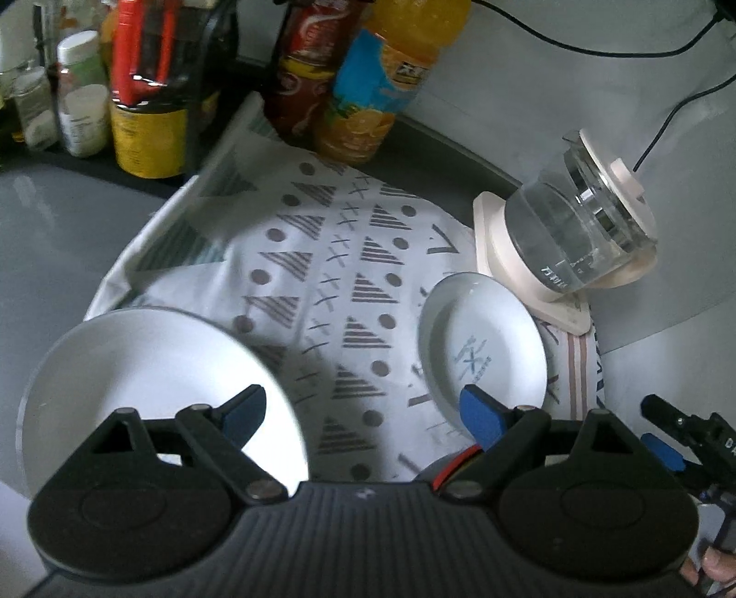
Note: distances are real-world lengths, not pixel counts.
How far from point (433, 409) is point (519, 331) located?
0.140 metres

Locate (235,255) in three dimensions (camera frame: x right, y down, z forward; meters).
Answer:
(-0.109, -0.043, 0.275)

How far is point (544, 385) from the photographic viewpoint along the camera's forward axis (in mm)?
322

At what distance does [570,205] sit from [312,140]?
11.34 inches

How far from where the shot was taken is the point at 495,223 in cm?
38.3

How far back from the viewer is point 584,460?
0.200 feet

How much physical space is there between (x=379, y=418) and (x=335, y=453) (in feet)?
0.154

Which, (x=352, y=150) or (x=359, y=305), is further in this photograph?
(x=352, y=150)

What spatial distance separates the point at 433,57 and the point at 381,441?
1.113 ft

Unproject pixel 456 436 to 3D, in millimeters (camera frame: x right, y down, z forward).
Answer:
(85, 120, 294)

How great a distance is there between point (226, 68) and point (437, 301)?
0.296m

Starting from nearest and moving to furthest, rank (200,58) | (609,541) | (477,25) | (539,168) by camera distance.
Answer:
1. (609,541)
2. (200,58)
3. (477,25)
4. (539,168)

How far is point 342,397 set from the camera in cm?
26.7

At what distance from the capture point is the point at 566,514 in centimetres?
4.6

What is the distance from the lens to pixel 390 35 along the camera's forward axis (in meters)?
0.223

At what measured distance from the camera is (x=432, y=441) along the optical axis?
0.930 feet

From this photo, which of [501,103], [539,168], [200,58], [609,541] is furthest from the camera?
[539,168]

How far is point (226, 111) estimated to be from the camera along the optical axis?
25.8 centimetres

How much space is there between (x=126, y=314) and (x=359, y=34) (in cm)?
30.2

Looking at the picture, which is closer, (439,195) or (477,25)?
(477,25)

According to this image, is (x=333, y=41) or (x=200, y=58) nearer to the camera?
(x=200, y=58)

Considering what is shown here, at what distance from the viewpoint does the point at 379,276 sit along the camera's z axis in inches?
12.88

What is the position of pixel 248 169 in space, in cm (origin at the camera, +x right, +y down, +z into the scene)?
(-11.4, -13.5, 30.6)
